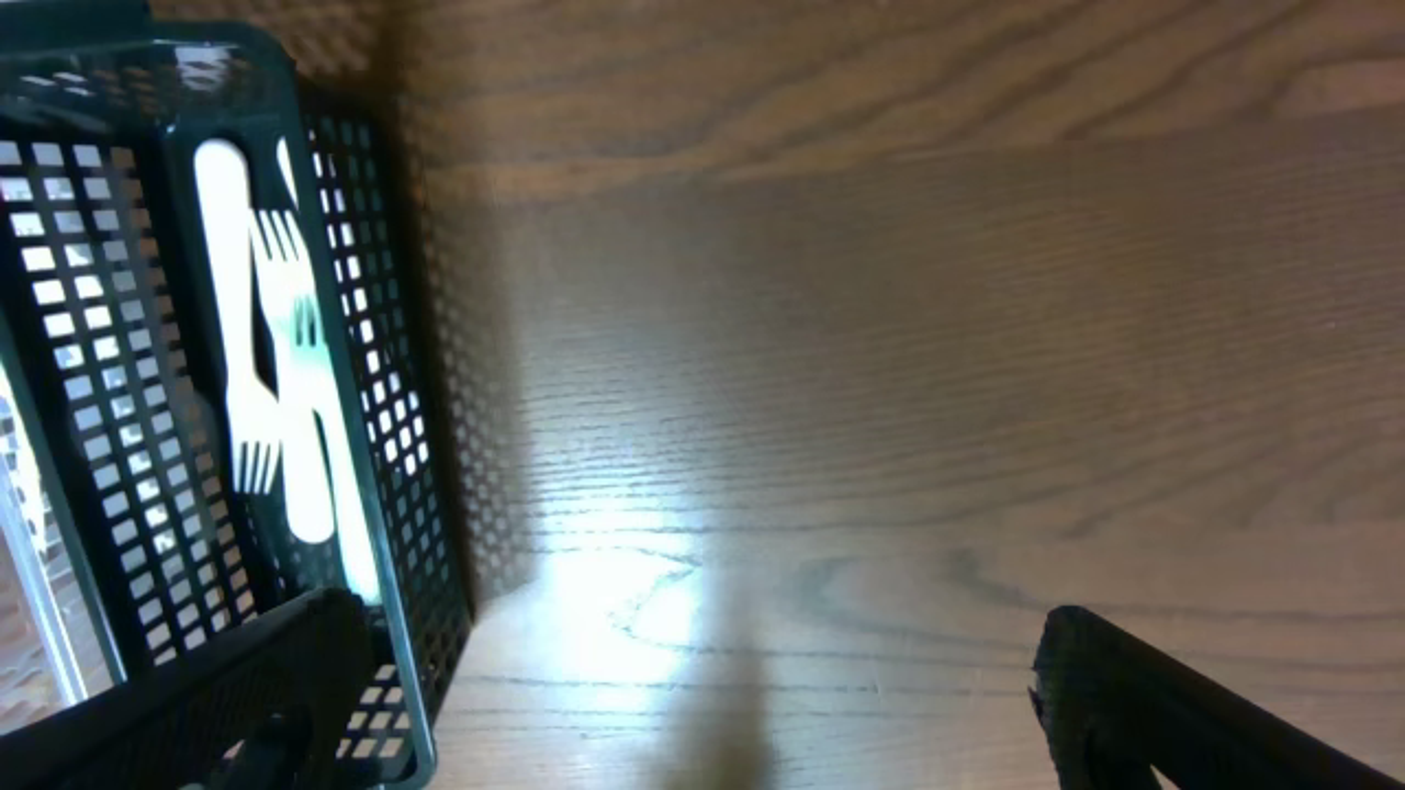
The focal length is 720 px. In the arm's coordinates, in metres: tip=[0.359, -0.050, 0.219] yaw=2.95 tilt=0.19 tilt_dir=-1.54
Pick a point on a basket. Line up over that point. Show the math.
Basket: pixel (124, 86)
Where the gripper would land: (720, 343)
Offset right in the image ≈ -0.215 m
Offset up in the image ≈ 0.102 m
Image right, in the arm's axes = (cos(yaw), sin(yaw)) = (cos(2.95), sin(2.95)) = (-0.982, 0.190)
Image up, in the arm's axes = (-sin(yaw), cos(yaw)) = (-0.190, -0.982)
Move = offset right * image right + offset up * image up = -0.215 * (-0.982, 0.190) + 0.102 * (-0.190, -0.982) = (0.192, -0.141) m
Target = tip + move = (0.359, -0.050) + (0.192, -0.141) = (0.551, -0.191) m
Length of the move = sqrt(0.192^2 + (-0.141)^2) = 0.238 m
Lined up before the move (within 0.02 m)? 0.238 >= 0.02, so no
